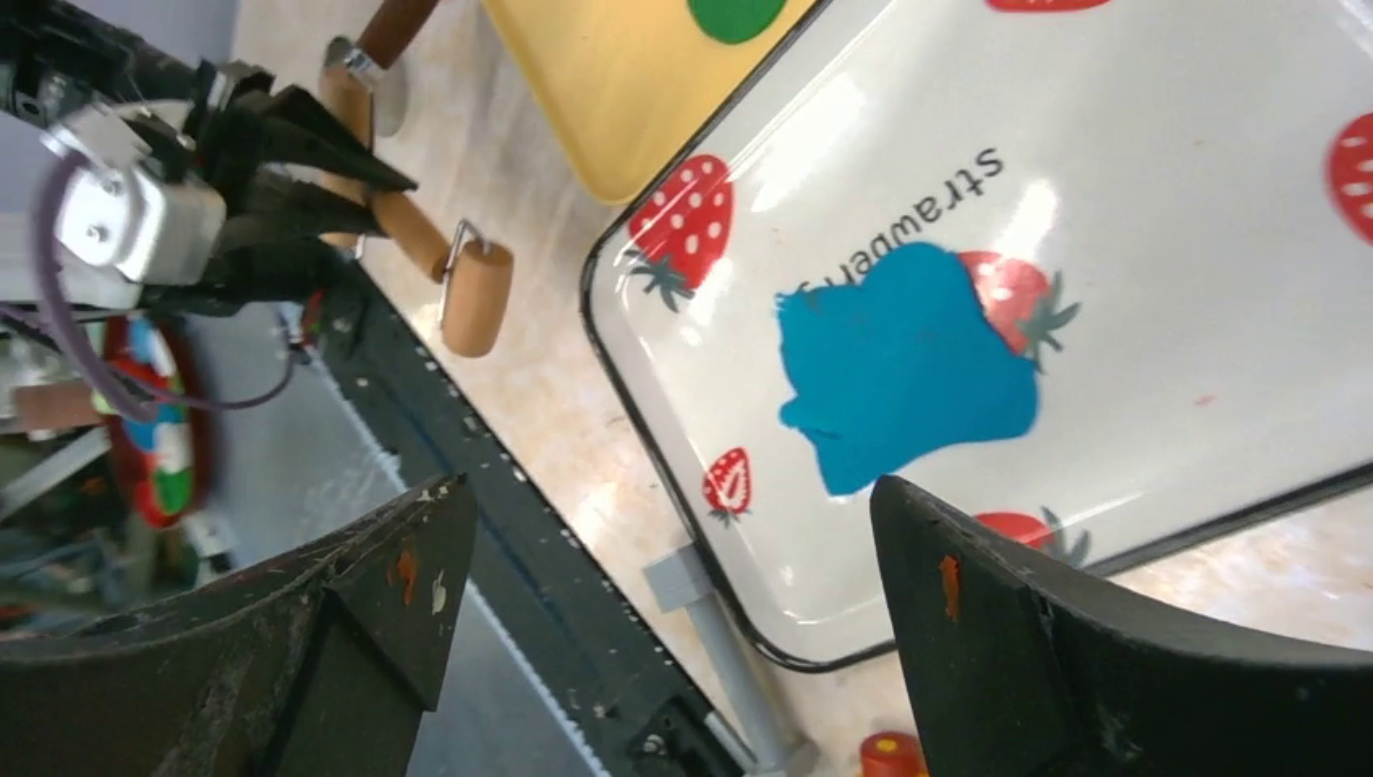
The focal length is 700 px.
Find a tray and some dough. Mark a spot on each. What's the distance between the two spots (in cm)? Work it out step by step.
Tray: at (1166, 227), depth ≈ 25.2 cm
Dough: at (905, 365), depth ≈ 31.8 cm
Difference across the image ≈ 8.9 cm
Depth difference = 31.8 − 25.2 = 6.6 cm
Total distance = √(difference across the image² + depth difference²) = √(8.9² + 6.6²) = 11.1 cm
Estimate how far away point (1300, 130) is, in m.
0.226
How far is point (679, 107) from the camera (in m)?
0.377
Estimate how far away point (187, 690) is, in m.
0.064
